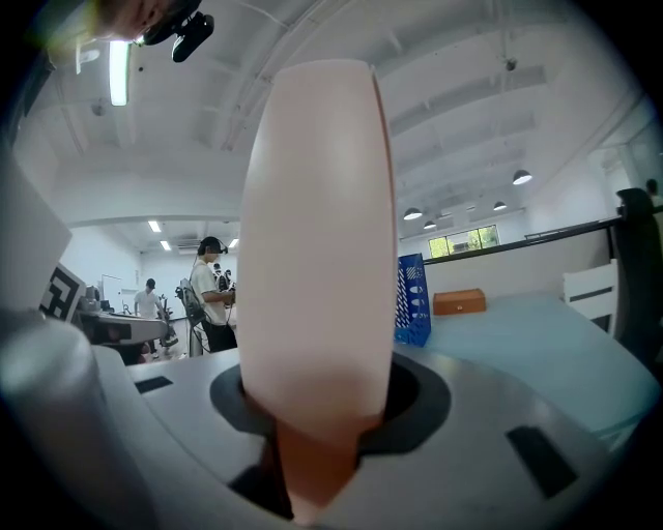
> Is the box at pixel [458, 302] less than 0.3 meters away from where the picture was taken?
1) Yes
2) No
2)
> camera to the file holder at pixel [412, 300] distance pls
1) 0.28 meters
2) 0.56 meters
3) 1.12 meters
2)
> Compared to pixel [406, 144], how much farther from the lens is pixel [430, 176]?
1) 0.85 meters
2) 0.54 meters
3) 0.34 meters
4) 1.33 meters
1)
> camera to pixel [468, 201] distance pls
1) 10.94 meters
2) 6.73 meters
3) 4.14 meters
3)
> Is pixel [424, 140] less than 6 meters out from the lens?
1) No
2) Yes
2)
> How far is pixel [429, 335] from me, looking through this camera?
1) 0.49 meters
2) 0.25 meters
1)
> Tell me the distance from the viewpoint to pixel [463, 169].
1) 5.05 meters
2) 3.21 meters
2)
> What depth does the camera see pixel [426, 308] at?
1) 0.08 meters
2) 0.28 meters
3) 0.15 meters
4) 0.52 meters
4)
